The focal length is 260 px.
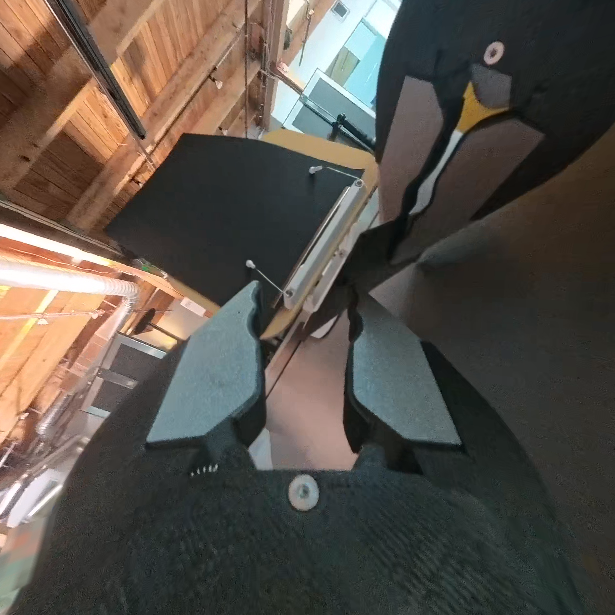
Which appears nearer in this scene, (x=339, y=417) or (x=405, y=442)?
(x=405, y=442)

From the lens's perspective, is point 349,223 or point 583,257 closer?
point 583,257

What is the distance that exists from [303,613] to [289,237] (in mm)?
387

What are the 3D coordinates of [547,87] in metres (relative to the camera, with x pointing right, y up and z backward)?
(0.082, 0.075, -0.091)

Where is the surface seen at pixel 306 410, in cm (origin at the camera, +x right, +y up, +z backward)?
(0.0, -12.8, -32.6)

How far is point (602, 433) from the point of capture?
0.094m

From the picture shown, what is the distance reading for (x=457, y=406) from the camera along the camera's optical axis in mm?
70

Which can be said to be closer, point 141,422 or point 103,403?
point 141,422

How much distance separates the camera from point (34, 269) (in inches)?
96.22

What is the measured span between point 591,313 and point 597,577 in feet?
0.318

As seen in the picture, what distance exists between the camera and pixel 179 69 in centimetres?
373.4

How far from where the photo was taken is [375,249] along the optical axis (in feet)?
0.502

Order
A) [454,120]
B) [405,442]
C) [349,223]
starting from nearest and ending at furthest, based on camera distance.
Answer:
[405,442], [454,120], [349,223]

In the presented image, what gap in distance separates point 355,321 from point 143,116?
16.238ft

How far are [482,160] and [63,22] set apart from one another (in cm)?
318.0

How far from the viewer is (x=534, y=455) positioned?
4.23 inches

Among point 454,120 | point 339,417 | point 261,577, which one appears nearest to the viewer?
point 261,577

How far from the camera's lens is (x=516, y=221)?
193 millimetres

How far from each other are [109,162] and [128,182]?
635 millimetres

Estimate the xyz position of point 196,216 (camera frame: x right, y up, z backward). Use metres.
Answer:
(-0.192, 0.158, -0.459)

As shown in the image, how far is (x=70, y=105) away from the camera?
7.896 feet

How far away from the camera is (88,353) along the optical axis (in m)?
4.704

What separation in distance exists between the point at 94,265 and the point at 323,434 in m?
4.857
